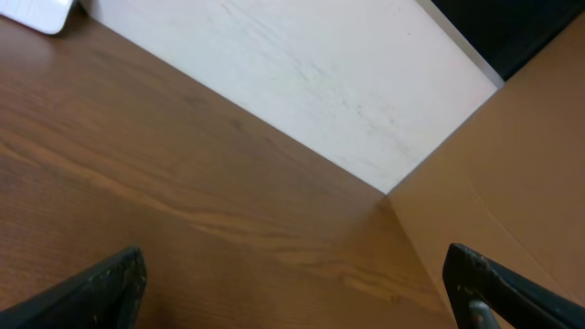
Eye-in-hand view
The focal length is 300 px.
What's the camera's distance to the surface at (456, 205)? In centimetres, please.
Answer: Approximately 59.6 cm.
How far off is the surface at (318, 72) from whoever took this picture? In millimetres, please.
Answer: Approximately 566 mm.
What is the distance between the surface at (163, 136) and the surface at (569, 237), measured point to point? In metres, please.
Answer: Approximately 0.587 m.
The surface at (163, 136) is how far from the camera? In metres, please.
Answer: Approximately 0.375 m.
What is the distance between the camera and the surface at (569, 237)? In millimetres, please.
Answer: Approximately 428 mm.
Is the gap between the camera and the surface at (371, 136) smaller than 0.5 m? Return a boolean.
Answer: False
